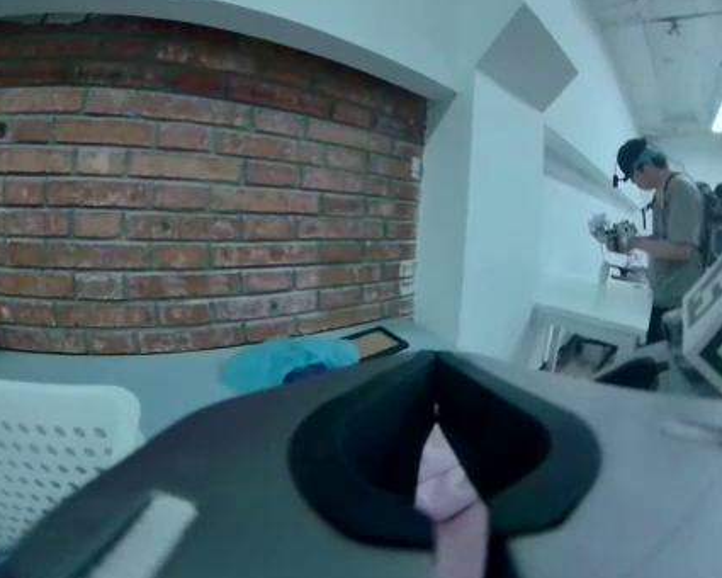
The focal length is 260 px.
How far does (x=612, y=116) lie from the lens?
3.864 feet

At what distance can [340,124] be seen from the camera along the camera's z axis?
0.558 meters

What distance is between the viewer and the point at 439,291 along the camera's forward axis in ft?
2.316

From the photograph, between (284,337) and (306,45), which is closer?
(306,45)

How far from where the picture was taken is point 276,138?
1.675 feet

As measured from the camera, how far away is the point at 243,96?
450 millimetres

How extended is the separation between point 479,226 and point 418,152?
0.980ft

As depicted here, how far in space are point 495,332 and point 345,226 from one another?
557 mm

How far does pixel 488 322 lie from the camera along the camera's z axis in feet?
2.342

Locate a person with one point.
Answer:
[666,249]

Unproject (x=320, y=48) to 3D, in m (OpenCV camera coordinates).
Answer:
(-0.122, -0.499, 0.411)

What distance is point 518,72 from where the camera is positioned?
18.15 inches

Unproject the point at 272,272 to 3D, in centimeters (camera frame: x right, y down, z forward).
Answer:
(-20.2, -3.3, 60.1)

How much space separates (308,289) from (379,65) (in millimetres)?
567

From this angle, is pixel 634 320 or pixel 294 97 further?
pixel 634 320

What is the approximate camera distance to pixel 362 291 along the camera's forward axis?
2.370 ft

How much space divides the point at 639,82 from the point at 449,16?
3.759 metres
